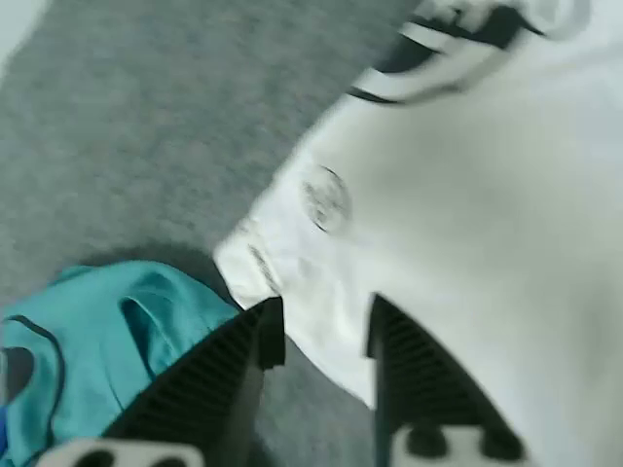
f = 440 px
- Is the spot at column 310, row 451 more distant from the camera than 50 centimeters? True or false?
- False.
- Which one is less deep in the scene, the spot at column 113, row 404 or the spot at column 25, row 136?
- The spot at column 113, row 404.
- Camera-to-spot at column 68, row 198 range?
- 33.7 centimeters.
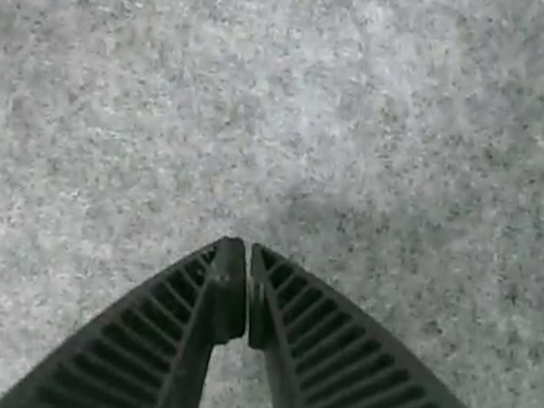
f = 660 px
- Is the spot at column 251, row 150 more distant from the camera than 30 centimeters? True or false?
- False.
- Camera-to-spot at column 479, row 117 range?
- 15.8 centimeters.
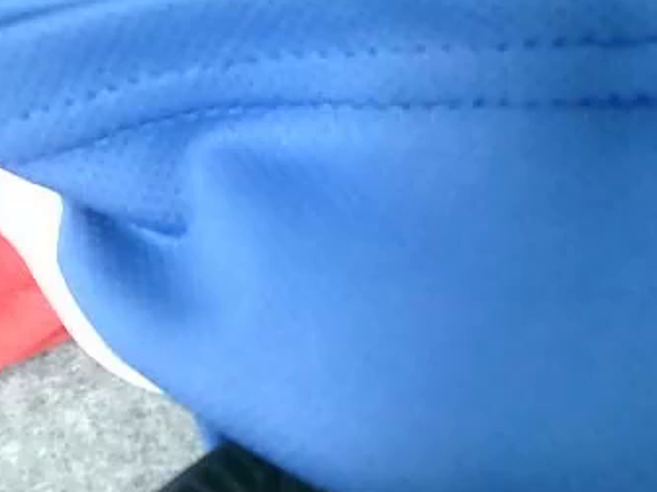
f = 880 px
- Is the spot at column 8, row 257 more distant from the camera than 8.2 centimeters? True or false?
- True.
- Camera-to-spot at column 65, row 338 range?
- 16.6 centimeters.
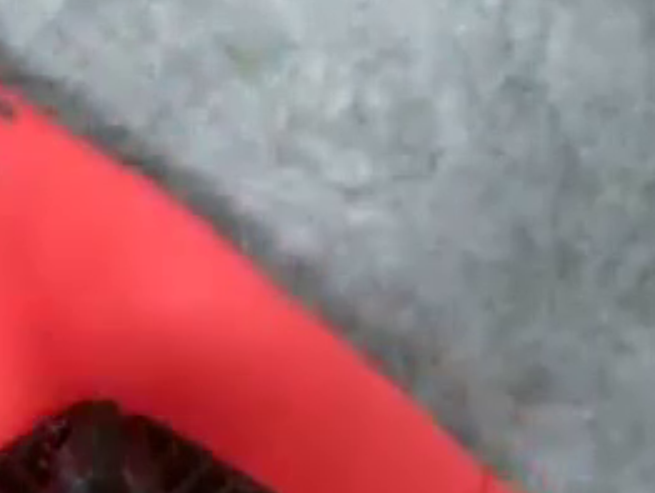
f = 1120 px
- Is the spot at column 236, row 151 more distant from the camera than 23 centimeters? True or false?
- False.
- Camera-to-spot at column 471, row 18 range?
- 12.4 centimeters.
